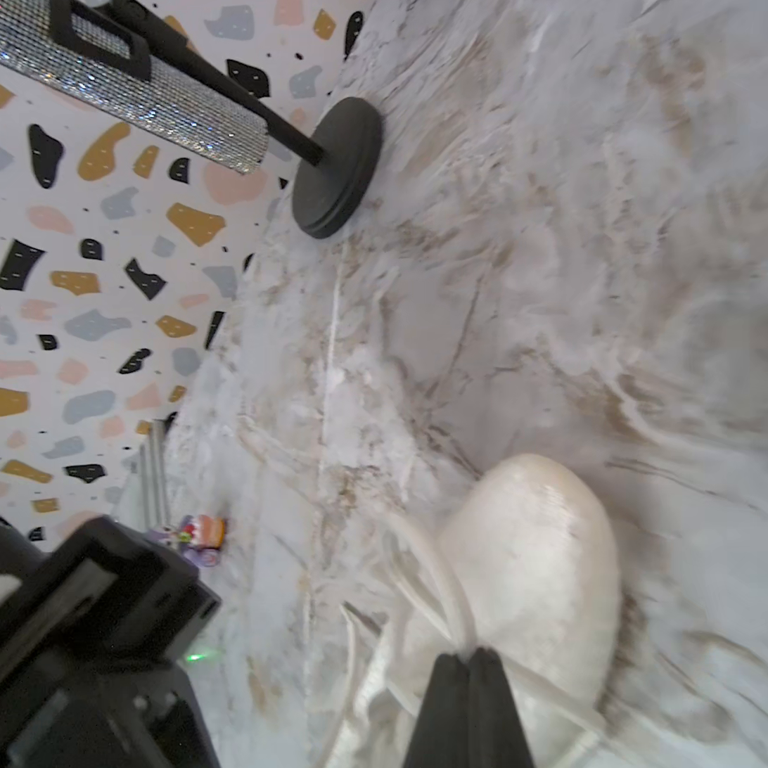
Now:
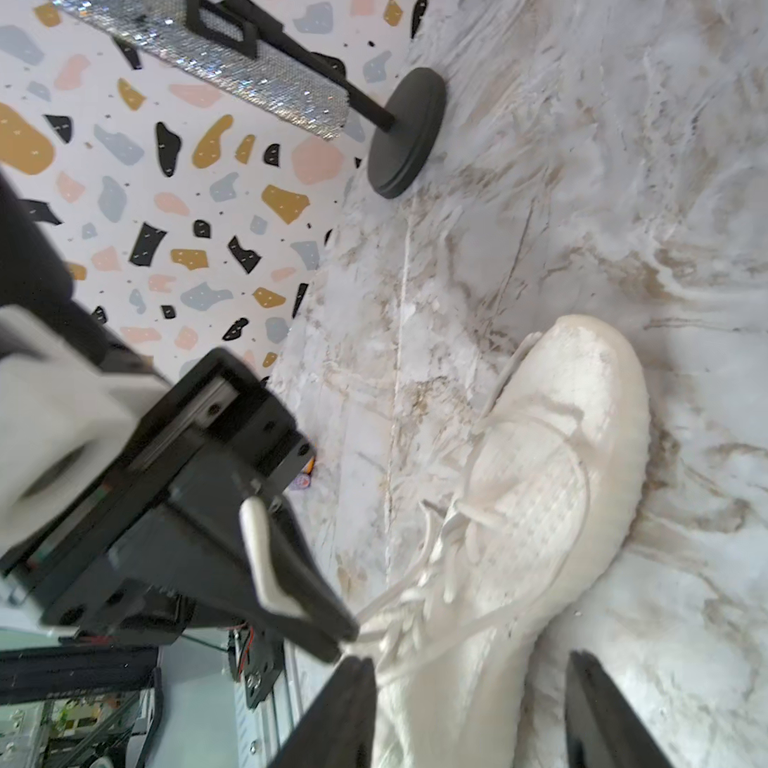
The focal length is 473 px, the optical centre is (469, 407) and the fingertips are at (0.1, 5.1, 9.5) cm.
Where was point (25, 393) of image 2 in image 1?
out of view
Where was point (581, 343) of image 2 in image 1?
[547, 506]
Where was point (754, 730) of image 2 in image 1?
out of view
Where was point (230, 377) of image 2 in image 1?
[104, 557]
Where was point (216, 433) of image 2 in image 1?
[84, 644]
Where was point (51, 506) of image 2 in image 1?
out of view
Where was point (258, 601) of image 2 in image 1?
out of view
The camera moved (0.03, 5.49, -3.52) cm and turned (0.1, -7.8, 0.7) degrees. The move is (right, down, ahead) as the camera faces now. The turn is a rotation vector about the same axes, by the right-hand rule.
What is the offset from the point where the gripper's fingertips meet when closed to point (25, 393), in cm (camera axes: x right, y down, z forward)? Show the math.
Match in image 1: out of view, so can't triangulate
Depth by eye ~ 9.5 cm
Right of the camera = (x - centre x) * depth / focal length = (25 - 469) * 9.5 / 473 = -8.9 cm
Down from the camera = (y - centre y) * depth / focal length = (393 - 407) * 9.5 / 473 = -0.3 cm
Offset = (right, down, depth) - fingertips = (-8.9, -0.3, 9.5) - (0.1, 5.1, 9.5) = (-9.0, -5.4, 0.0) cm
Between the fingers? no
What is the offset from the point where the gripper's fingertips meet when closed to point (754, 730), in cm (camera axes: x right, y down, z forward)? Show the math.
Match in image 1: out of view, so can't triangulate
Depth by eye ~ 15.3 cm
Right of the camera ~ 9.3 cm
Down from the camera ~ 9.8 cm
Offset = (right, down, depth) - fingertips = (9.3, 9.8, 15.3) - (0.1, 5.1, 9.5) = (9.2, 4.7, 5.8) cm
Between the fingers? no
